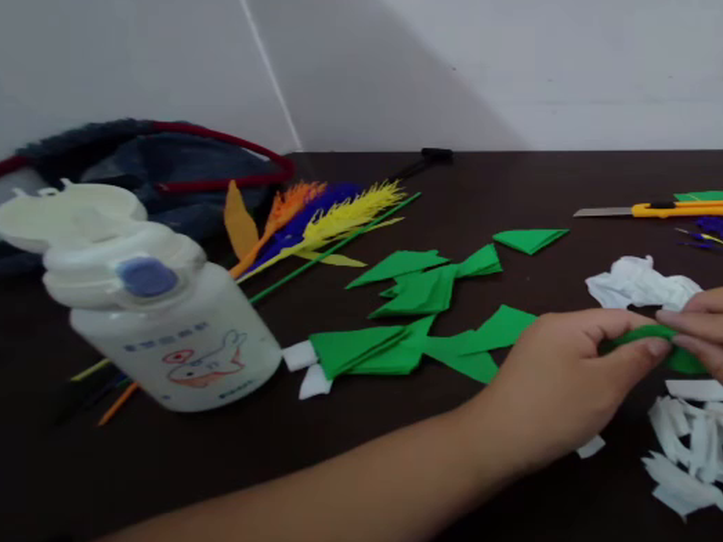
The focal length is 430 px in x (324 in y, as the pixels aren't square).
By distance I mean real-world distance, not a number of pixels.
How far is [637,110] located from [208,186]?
0.64 metres

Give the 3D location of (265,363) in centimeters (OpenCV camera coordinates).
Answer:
(-5.7, 8.0, 36.2)

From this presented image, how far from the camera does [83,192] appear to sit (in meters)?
0.35

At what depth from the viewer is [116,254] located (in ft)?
0.92

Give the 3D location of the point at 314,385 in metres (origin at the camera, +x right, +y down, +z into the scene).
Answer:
(-0.025, 0.101, 0.353)

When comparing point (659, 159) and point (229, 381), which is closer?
point (229, 381)

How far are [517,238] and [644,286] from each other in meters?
0.16

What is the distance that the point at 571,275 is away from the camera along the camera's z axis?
37.6 cm

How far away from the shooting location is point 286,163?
671 mm

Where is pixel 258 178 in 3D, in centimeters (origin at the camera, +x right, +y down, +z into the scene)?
(-12.5, -15.8, 62.1)

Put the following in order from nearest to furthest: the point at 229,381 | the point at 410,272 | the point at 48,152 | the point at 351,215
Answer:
the point at 229,381 → the point at 410,272 → the point at 351,215 → the point at 48,152

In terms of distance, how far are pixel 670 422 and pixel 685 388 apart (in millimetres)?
36

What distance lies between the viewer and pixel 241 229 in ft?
1.85

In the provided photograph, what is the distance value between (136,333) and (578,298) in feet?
0.95

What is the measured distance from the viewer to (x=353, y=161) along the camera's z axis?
88.4cm

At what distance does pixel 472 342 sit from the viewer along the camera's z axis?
1.113 ft

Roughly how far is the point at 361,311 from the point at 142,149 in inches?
15.34

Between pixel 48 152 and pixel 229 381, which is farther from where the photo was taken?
pixel 48 152

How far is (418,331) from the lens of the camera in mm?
363

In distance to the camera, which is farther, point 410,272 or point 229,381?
point 410,272

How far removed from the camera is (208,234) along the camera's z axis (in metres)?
0.57

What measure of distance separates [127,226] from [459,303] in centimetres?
23.3

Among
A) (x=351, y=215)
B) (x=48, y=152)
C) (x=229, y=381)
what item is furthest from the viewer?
(x=48, y=152)
